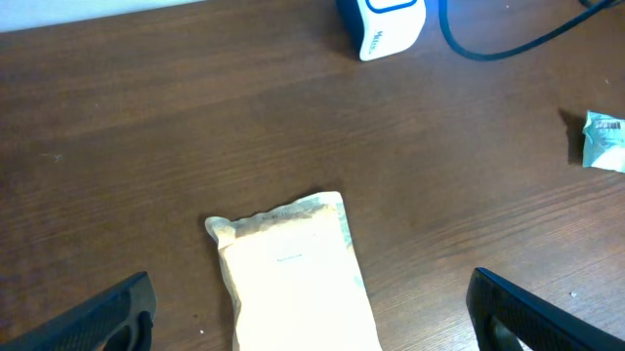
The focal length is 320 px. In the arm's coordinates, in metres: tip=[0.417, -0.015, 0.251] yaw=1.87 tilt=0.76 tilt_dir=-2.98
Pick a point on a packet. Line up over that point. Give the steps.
Packet: at (287, 256)
Spot straight below the gripper: (280, 276)
Gap right in the picture ≈ 0.007 m
Gap up in the picture ≈ 0.019 m
Picture right, in the arm's axes = (cos(yaw), sin(yaw)) = (cos(1.87), sin(1.87)) = (-0.295, 0.956)
Picture up, in the arm's axes = (-sin(yaw), cos(yaw)) = (-0.956, -0.295)
Move = gap right × picture right + gap up × picture up = 0.007 × (-0.295, 0.956) + 0.019 × (-0.956, -0.295) = (-0.020, 0.001) m
New position = tip + move = (0.417, -0.015) + (-0.020, 0.001) = (0.397, -0.014) m
Distance to move = √((-0.020)² + 0.001²) = 0.02002 m
Lined up already (within 0.02 m)? 0.02002 ≥ 0.02, so no
